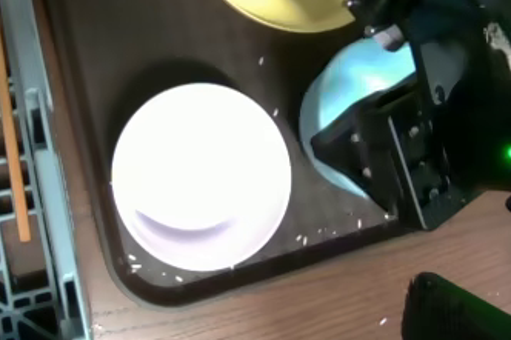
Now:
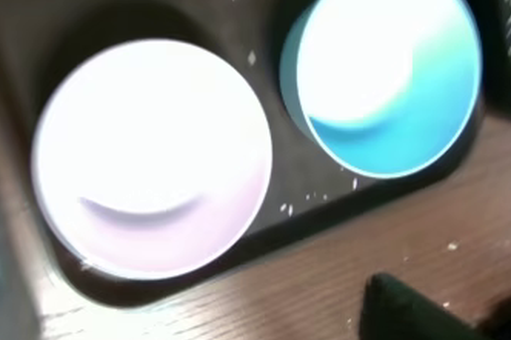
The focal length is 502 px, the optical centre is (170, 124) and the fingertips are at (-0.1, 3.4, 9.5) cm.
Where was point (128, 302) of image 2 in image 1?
[166, 303]
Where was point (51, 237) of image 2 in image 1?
[112, 239]
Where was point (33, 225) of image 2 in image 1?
[94, 230]
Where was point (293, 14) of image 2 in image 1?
[308, 82]
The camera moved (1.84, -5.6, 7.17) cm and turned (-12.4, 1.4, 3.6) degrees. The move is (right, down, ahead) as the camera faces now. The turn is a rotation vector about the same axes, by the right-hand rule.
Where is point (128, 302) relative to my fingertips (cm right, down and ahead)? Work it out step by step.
In image 1: (166, 303)
Lens distortion: small
With the camera's turn undone = (166, 303) rotated by (12.4, -1.4, -3.6) degrees = (162, 188)
Disparity in y = 188 - 302 = -114 px
Pixels from centre = 188 - 124 = 64 px
Depth = (focal length * move down - pixels from centre * move ahead) / disparity = (502 * (-5.6) - 64 * 7.17) / (-114) = (-2811.2 - 458.88) / (-114) = -3270.08 / (-114) = 28.7 cm
Right of the camera = (x - centre x) * depth / focal length = (128 - 170) * 28.7 / 502 = -2.4 cm
Down from the camera = (y - centre y) * depth / focal length = (302 - 124) * 28.7 / 502 = 10.2 cm
Offset = (right, down, depth) - fingertips = (-2.4, 10.2, 28.7) - (-0.1, 3.4, 9.5) = (-2.3, 6.8, 19.2) cm
Between the fingers? no
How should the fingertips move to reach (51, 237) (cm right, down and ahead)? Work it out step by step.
In image 1: (112, 239)
Lens distortion: small
With the camera's turn undone = (112, 239) rotated by (12.4, -1.4, -3.6) degrees = (105, 132)
Disparity in y = 132 - 237 = -105 px
Pixels from centre = 132 - 124 = 8 px
Depth = (focal length * move down - pixels from centre * move ahead) / disparity = (502 * (-5.6) - 8 * 7.17) / (-105) = (-2811.2 - 57.36) / (-105) = -2868.56 / (-105) = 27.3 cm
Right of the camera = (x - centre x) * depth / focal length = (51 - 170) * 27.3 / 502 = -6.5 cm
Down from the camera = (y - centre y) * depth / focal length = (237 - 124) * 27.3 / 502 = 6.1 cm
Offset = (right, down, depth) - fingertips = (-6.5, 6.1, 27.3) - (-0.1, 3.4, 9.5) = (-6.4, 2.7, 17.8) cm
Between the fingers? no
